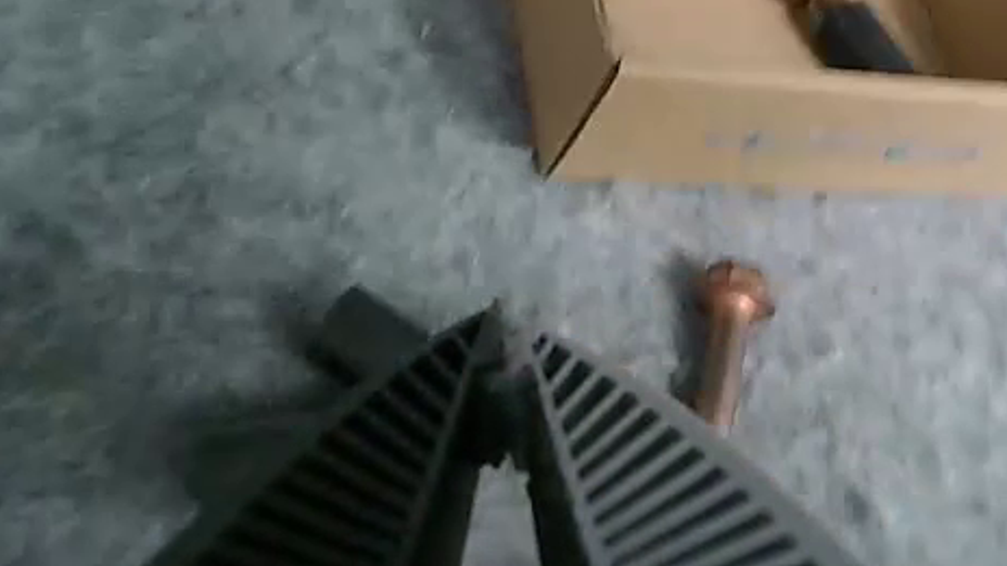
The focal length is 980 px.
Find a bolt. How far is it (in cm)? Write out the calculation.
Pixel: (732, 291)
Opposite edges: (729, 428), (738, 264)
Apparent size = √((738 - 729)² + (428 - 264)²) = 164 px
Actual size ≈ 3.8 cm
Depth = focal length × actual size / apparent size = 980 × 3.8 / 164 = 22.7 cm
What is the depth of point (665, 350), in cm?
22.6
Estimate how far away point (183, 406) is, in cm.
18.4
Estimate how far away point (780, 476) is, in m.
0.219
